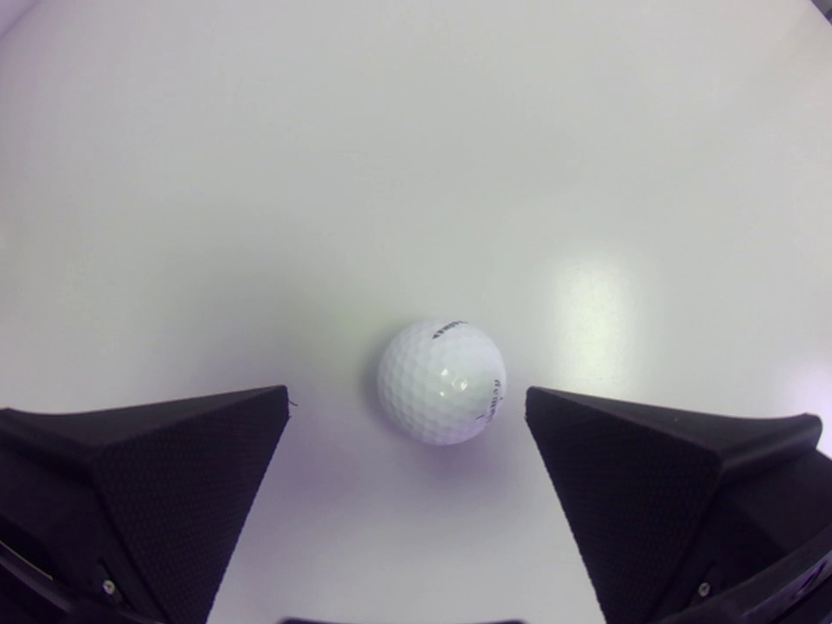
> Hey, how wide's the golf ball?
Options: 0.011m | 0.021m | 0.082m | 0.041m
0.041m
